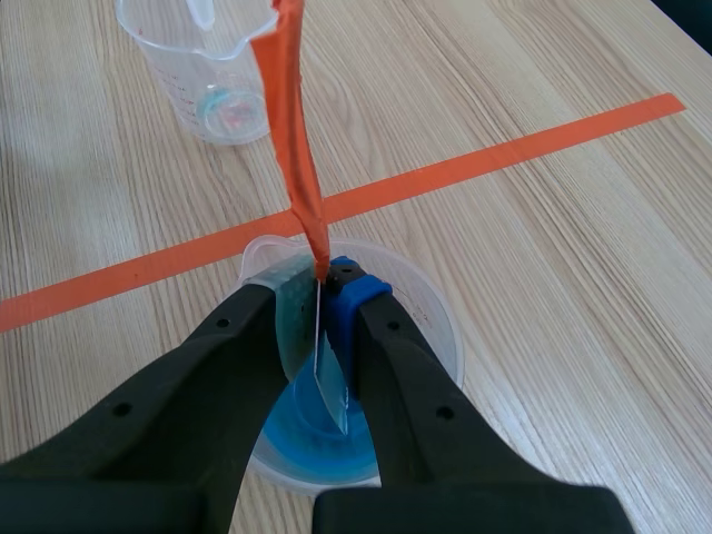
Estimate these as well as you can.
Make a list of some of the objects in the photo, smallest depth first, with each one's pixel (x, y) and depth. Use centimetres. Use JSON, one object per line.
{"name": "orange tape", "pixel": [277, 52], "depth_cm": 9.4}
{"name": "orange tape", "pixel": [43, 303], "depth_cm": 25.3}
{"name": "clear plastic measuring cup", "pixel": [199, 51], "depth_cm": 25.8}

